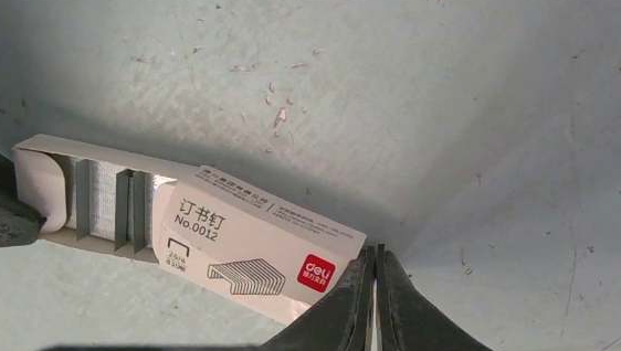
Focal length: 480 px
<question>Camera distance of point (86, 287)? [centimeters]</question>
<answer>That's 17.9 cm.</answer>
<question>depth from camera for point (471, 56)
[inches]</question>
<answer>Depth: 4.8 in.</answer>
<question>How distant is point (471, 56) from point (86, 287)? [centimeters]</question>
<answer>Around 15.2 cm.</answer>
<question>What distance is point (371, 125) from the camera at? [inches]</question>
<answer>That's 5.3 in.</answer>
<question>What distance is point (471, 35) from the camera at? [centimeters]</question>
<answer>The camera is 12.1 cm from point (471, 35).</answer>
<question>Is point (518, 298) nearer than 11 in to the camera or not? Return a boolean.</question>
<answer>true</answer>
